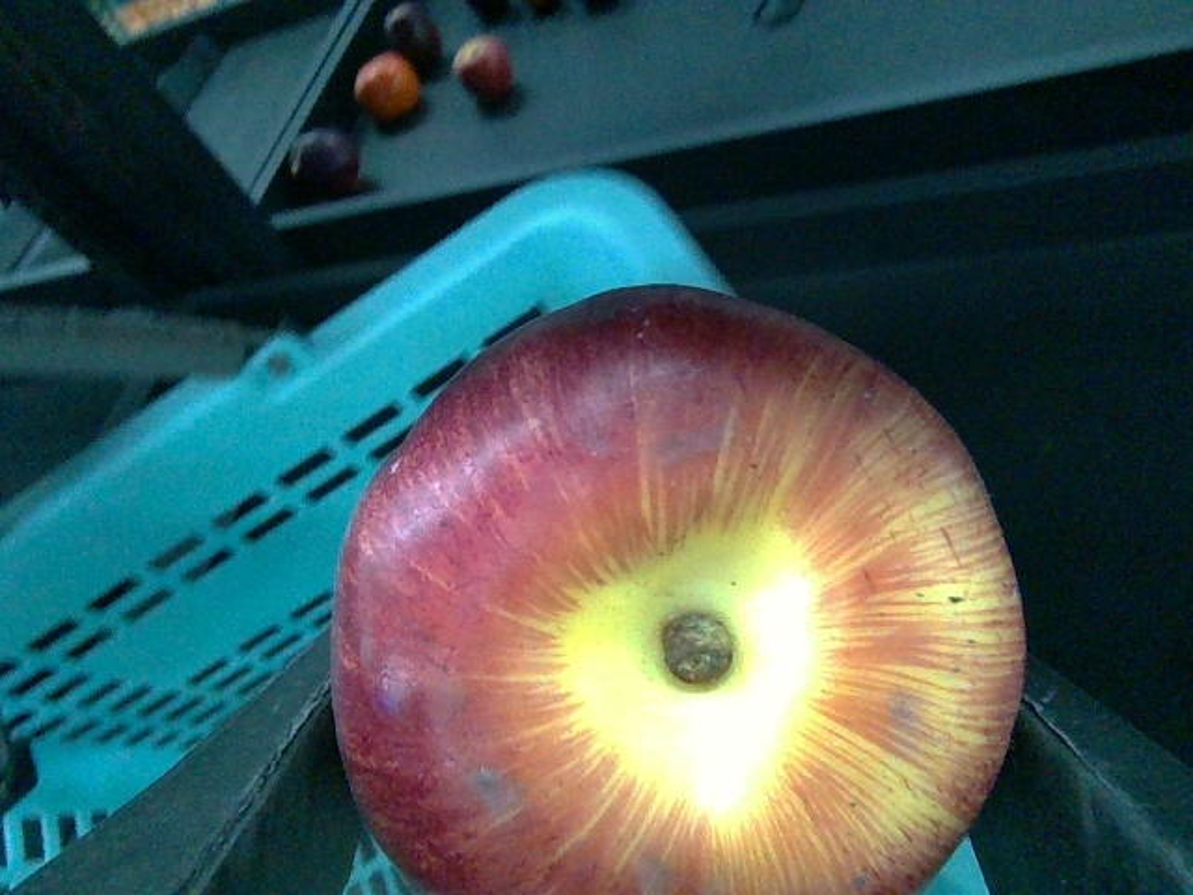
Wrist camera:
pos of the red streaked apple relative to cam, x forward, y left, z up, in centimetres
(6.6, -0.7, -1.4)

